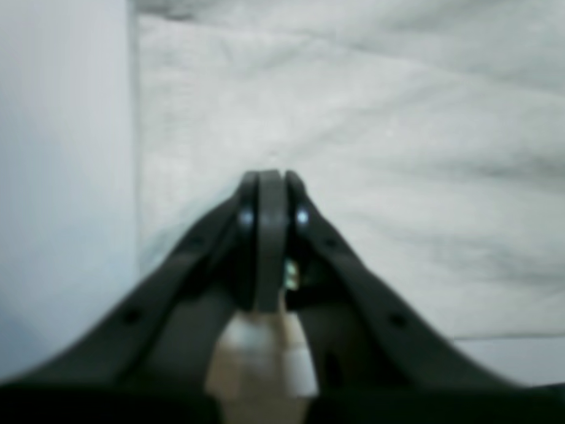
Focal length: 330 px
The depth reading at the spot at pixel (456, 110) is 5.8 inches.
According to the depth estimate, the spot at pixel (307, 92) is 5.4 inches from the camera.
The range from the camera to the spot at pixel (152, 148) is 4.9 inches.
